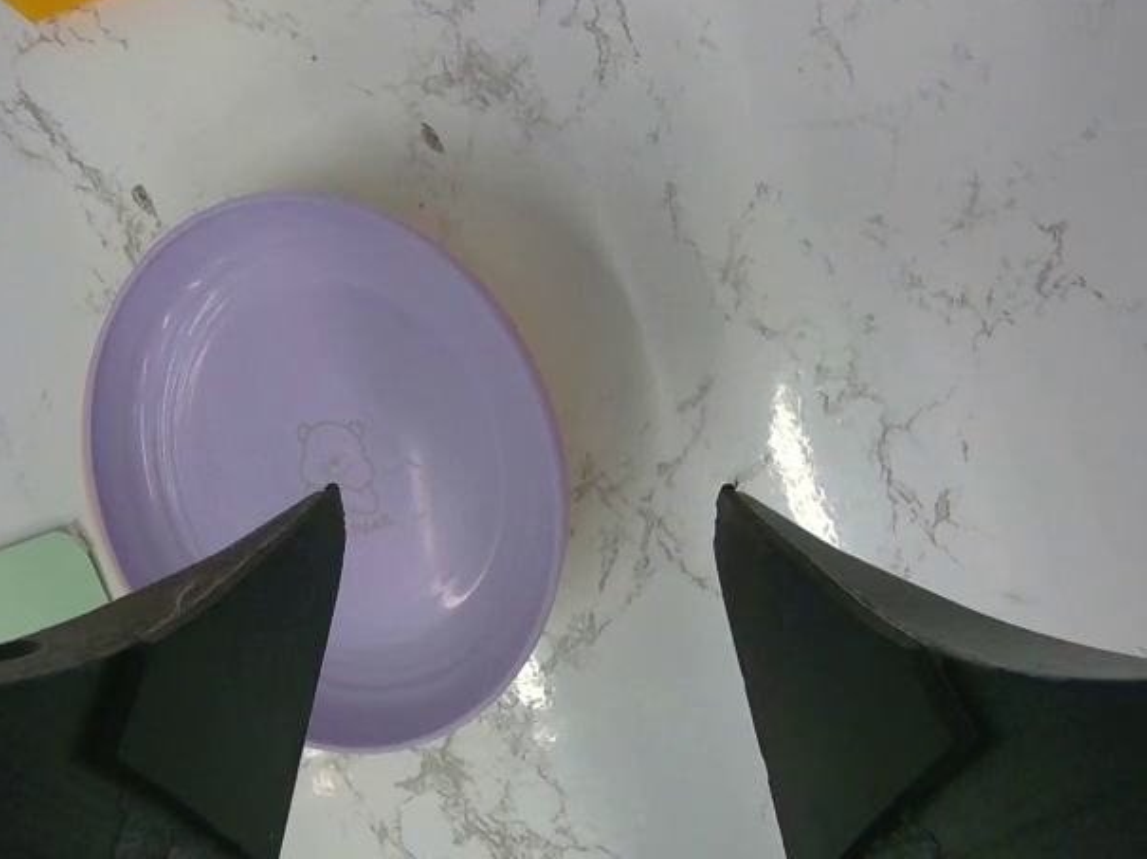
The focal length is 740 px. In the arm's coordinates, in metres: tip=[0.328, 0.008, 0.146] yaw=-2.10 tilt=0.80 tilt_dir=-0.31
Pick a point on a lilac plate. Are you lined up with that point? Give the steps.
Lilac plate: at (294, 347)
Spot straight below the gripper: (609, 428)
Gap right in the picture ≈ -0.126 m
Gap up in the picture ≈ 0.031 m
Picture right, in the arm's axes = (cos(yaw), sin(yaw)) = (cos(-2.10), sin(-2.10)) = (-0.505, -0.863)
Picture up, in the arm's axes = (-sin(yaw), cos(yaw)) = (0.863, -0.505)
Move = gap right · picture right + gap up · picture up = -0.126 · (-0.505, -0.863) + 0.031 · (0.863, -0.505) = (0.090, 0.093) m
Goal = tip + move = (0.328, 0.008) + (0.090, 0.093) = (0.418, 0.101) m
Distance to move = √(0.090² + 0.093²) = 0.129 m
Lined up (within 0.02 m)? 0.129 ≥ 0.02, so no
